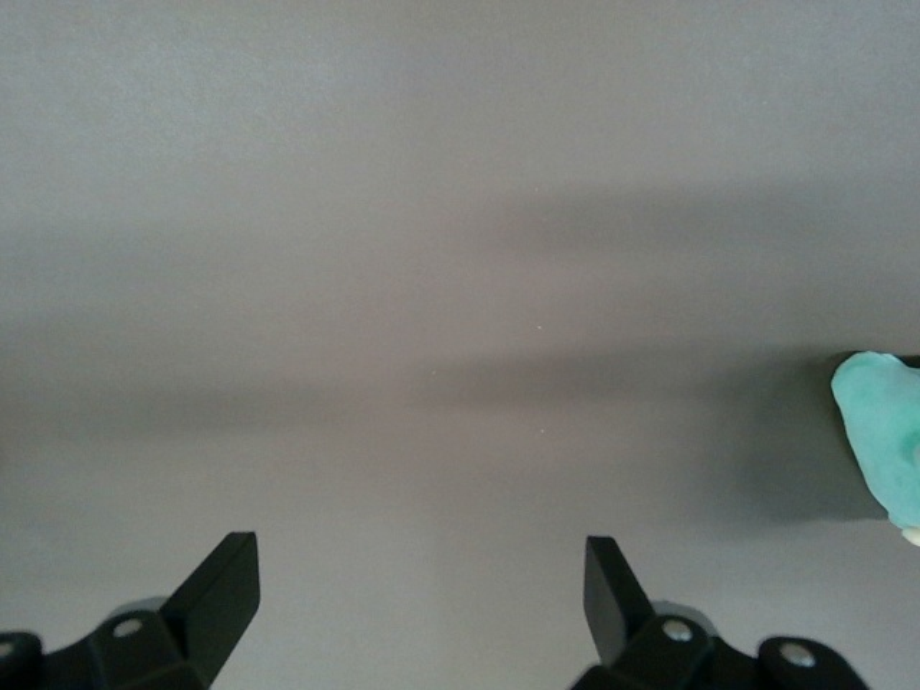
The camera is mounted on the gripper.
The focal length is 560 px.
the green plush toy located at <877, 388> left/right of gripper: right
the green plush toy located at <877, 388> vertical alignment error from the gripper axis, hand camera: up by 0.8 inches
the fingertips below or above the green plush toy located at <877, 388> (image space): below
